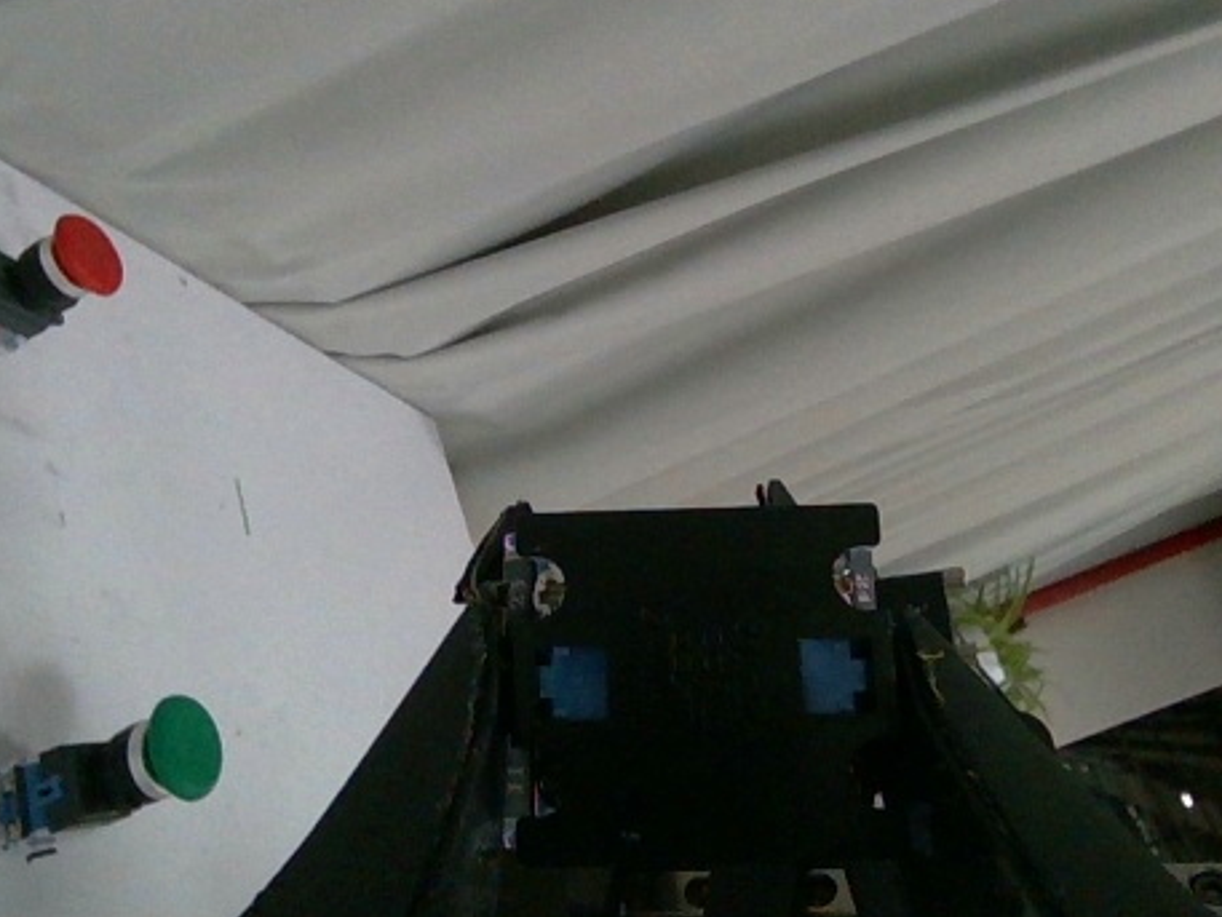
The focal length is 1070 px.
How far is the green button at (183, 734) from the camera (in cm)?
37.8
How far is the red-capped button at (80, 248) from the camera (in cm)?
43.8
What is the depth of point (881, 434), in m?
1.26
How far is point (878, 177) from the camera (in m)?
0.77
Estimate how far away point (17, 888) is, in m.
0.38
